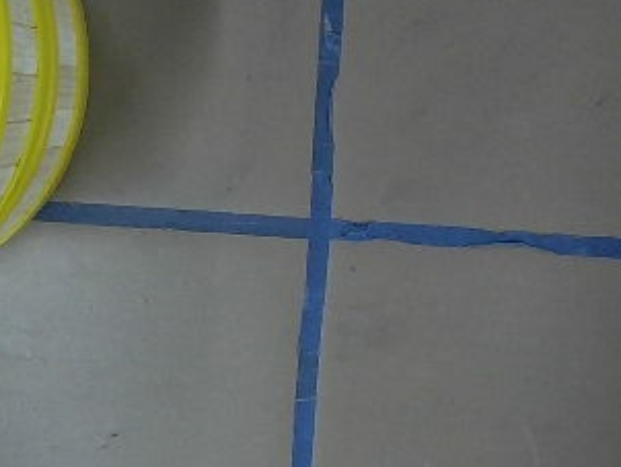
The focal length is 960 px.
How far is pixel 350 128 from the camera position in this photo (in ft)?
1.43

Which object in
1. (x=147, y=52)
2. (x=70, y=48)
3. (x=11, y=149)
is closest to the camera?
(x=11, y=149)

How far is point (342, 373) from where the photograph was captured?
1.484ft

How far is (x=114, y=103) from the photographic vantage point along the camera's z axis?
0.44 metres

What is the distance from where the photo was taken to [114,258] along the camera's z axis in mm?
445

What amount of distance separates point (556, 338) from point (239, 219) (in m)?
0.16

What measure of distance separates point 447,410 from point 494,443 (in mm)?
28

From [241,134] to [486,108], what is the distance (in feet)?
0.36

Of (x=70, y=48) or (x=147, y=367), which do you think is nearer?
(x=70, y=48)

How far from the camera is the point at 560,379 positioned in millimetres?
452

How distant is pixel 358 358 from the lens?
1.481 feet

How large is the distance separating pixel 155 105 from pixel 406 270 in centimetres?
13.8

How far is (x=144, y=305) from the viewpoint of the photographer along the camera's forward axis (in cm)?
44.8

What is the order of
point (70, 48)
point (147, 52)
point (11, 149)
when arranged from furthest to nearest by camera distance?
point (147, 52), point (70, 48), point (11, 149)

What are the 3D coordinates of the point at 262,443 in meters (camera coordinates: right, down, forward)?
(-0.023, 0.101, 0.457)

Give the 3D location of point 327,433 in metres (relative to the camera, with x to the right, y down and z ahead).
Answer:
(0.008, 0.096, 0.456)

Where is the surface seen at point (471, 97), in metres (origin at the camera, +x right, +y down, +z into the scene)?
(0.072, -0.061, 0.435)

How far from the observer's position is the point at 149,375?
45.3 centimetres

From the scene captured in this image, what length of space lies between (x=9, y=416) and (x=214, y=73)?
0.632ft

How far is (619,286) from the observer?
17.54 inches

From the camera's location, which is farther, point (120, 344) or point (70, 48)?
point (120, 344)

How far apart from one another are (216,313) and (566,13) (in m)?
0.21

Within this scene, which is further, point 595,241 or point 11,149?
point 595,241
